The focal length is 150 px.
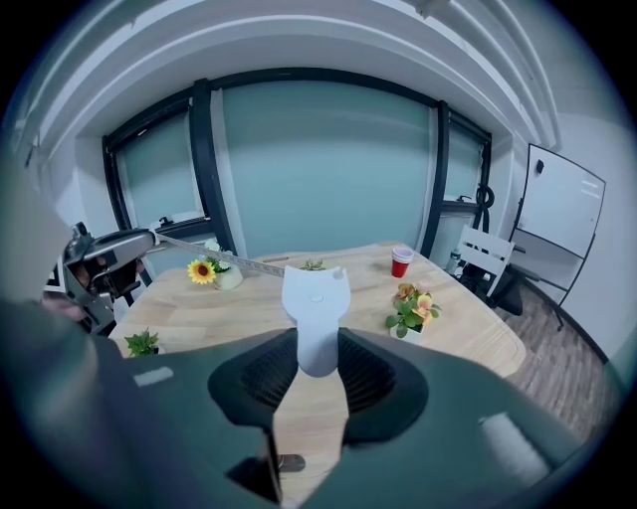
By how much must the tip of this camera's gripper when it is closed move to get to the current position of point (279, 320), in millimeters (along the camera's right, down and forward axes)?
(-101, 130, 280)

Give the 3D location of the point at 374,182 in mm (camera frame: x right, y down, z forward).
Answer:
(406, -522, 978)

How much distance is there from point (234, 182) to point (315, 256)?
27.63 inches

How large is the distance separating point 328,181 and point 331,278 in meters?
0.95

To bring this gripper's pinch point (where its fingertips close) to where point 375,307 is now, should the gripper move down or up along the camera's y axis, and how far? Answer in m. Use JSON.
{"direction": "down", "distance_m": 0.103}

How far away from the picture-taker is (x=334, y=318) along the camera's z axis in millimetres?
107

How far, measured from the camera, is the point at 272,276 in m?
0.57

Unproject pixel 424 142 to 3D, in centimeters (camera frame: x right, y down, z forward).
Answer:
(84.8, -89.8, 87.6)

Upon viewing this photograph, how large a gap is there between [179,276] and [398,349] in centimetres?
88.5

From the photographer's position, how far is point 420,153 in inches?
36.09

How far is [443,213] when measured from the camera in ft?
3.93

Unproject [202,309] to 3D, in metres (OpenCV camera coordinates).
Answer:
(-0.388, 0.185, 0.410)

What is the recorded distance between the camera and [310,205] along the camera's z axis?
0.98 meters

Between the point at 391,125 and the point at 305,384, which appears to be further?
the point at 391,125

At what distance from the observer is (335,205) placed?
1.01 m

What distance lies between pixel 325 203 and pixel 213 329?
926mm

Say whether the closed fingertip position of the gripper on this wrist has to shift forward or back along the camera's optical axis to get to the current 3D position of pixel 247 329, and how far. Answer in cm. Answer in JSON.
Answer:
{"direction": "forward", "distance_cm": 25.1}

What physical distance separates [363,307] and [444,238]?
5.258 feet

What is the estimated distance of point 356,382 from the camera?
78mm

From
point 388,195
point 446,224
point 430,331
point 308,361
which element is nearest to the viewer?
point 308,361

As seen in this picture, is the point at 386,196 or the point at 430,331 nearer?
the point at 430,331

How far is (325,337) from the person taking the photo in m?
0.10

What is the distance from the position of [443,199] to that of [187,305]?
1.88 metres

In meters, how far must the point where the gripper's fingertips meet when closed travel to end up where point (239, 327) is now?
0.36

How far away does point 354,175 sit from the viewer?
0.93 meters

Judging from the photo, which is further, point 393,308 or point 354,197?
point 354,197

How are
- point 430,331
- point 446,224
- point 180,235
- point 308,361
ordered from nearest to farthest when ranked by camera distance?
1. point 308,361
2. point 430,331
3. point 180,235
4. point 446,224
